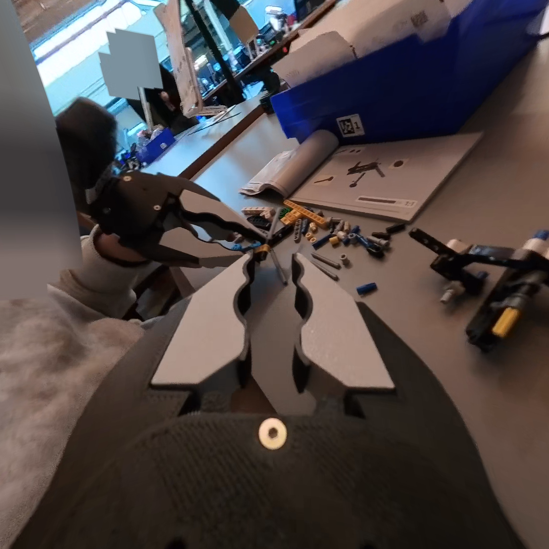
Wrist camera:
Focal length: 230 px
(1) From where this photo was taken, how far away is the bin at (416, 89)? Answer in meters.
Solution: 0.242 m
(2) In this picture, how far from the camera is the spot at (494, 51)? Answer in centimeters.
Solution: 23.4 cm
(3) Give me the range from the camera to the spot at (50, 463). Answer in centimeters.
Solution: 14.7 cm
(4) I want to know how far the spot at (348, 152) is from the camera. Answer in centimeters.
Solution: 34.2 cm
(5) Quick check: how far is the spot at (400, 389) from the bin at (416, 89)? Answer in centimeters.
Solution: 31.1 cm
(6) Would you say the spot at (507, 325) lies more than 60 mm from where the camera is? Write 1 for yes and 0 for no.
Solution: 1
